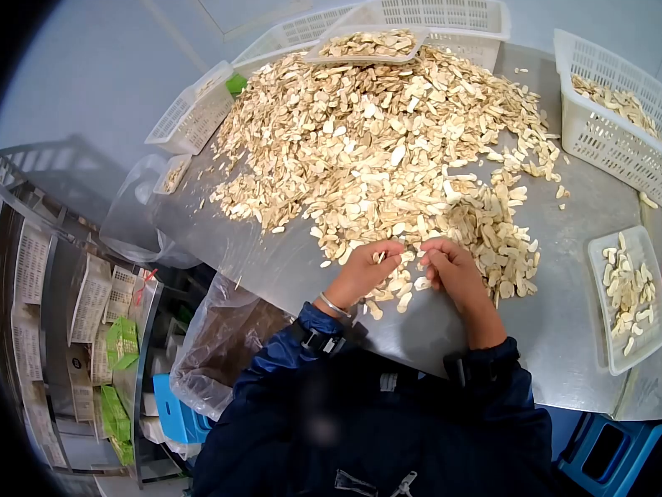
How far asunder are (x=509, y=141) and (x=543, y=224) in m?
0.227

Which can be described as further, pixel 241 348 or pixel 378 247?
pixel 241 348

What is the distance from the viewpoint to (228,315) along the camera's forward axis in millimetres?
844

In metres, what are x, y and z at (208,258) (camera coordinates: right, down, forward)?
(-0.372, 0.030, 0.711)

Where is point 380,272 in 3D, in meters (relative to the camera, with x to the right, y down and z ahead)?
(0.075, 0.037, 0.382)

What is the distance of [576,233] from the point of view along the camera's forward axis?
32.3 cm

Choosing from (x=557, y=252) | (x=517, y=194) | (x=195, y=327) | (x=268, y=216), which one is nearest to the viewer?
(x=557, y=252)

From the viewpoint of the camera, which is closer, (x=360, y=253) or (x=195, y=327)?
(x=360, y=253)

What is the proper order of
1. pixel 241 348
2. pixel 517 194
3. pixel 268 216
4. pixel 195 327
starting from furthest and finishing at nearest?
pixel 241 348 → pixel 195 327 → pixel 268 216 → pixel 517 194

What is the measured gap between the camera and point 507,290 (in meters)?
0.352

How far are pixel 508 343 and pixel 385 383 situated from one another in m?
0.234

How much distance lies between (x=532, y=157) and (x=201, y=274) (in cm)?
225.3

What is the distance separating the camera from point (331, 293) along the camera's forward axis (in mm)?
382

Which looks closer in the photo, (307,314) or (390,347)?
(307,314)

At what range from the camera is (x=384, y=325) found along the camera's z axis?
0.439m

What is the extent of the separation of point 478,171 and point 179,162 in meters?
1.328

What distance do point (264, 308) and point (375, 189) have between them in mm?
771

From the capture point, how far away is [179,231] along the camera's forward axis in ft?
2.891

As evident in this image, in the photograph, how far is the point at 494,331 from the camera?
0.932ft

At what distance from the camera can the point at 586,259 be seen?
30.0cm

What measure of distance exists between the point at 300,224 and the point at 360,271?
254 mm

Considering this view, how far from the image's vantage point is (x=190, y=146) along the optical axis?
98.7cm

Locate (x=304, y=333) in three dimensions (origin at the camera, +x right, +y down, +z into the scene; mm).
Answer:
(-43, 130, 376)
